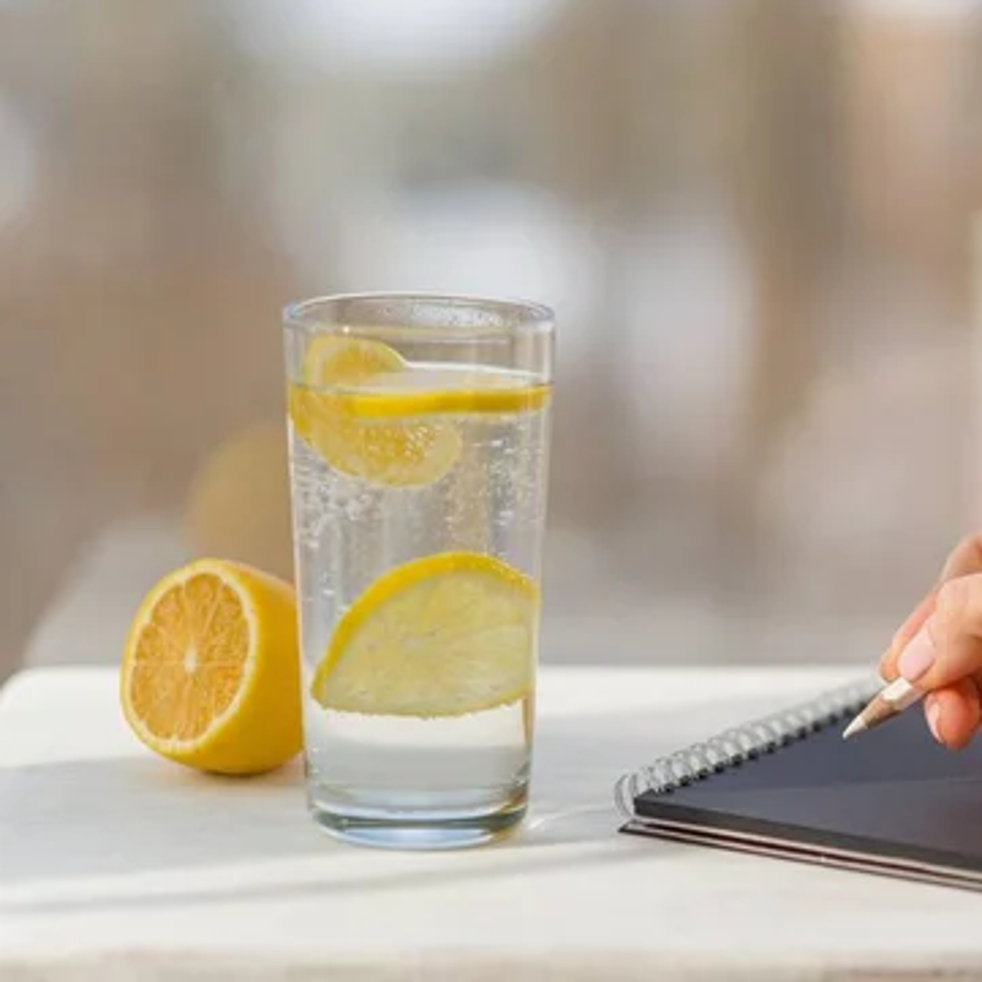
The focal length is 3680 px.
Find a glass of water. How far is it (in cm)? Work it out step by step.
Position in the image: (420, 556)
Endpoints: (420, 295), (420, 844)
Apparent span = 844 - 295 = 549 px
Actual span ≈ 12.8 cm
Distance = focal length · actual span / apparent span = 3680 · 12.8 / 549 = 85.8 cm
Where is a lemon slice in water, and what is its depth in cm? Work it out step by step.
Position in the image: (433, 640)
Endpoints: (314, 681), (537, 605)
Apparent span = √((537 - 314)² + (681 - 605)²) = 236 px
Actual span ≈ 5.5 cm
Distance = focal length · actual span / apparent span = 3680 · 5.5 / 236 = 85.8 cm
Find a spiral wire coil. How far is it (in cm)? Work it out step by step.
Position in the image: (741, 743)
Endpoints: (613, 795), (877, 686)
Apparent span = √((877 - 613)² + (795 - 686)²) = 286 px
Actual span ≈ 7.1 cm
Distance = focal length · actual span / apparent span = 3680 · 7.1 / 286 = 91.4 cm
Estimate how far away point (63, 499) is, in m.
1.10
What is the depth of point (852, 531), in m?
1.13
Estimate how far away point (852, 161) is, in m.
1.11
